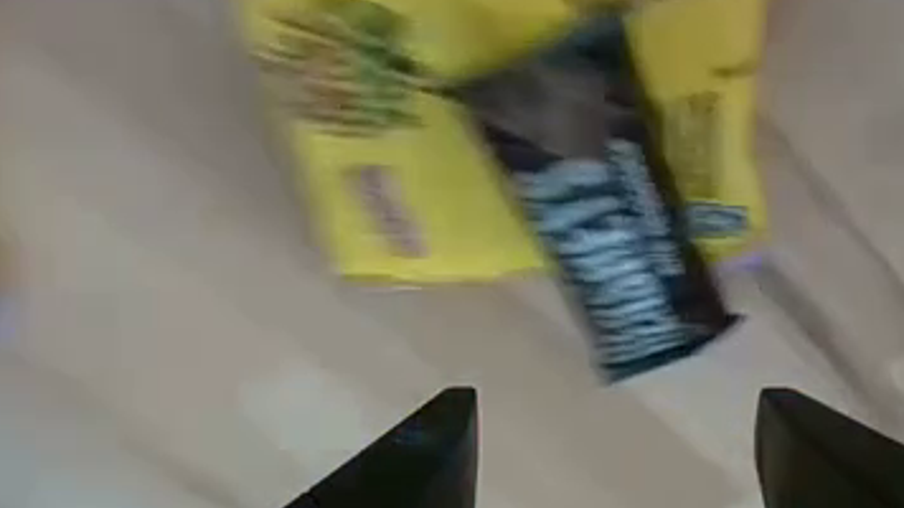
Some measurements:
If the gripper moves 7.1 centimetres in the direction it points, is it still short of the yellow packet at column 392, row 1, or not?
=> No
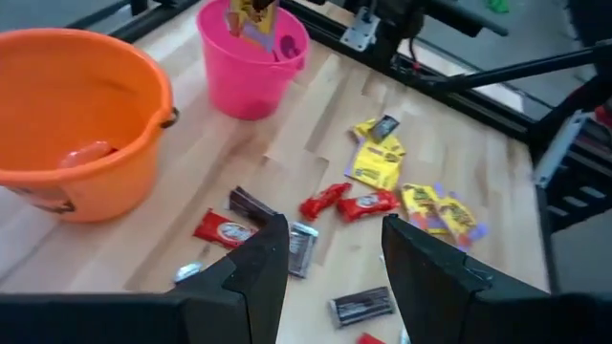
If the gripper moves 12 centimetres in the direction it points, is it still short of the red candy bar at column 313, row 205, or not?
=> Yes
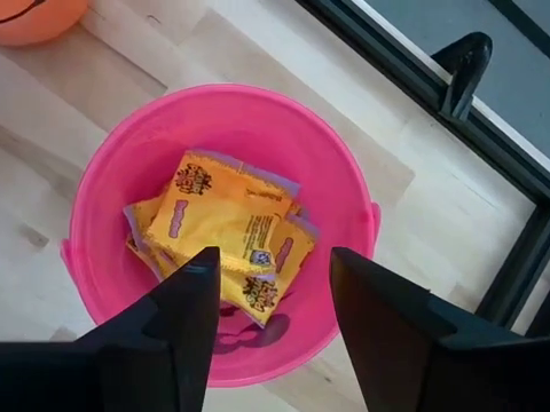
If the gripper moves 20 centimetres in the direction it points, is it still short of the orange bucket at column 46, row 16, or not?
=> No
